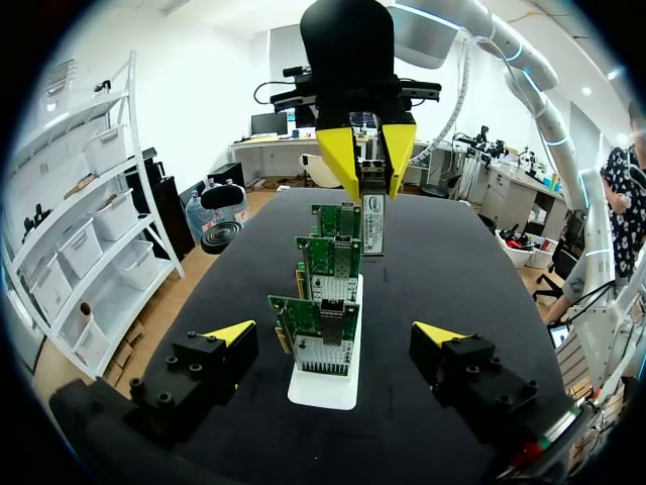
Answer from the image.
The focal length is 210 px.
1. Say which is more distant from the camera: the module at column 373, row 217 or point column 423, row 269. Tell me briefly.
Looks like point column 423, row 269.
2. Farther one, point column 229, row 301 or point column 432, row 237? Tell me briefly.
Point column 432, row 237.
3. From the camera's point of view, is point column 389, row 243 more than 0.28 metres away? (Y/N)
Y
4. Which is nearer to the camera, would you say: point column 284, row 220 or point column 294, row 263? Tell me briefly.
Should be point column 294, row 263.
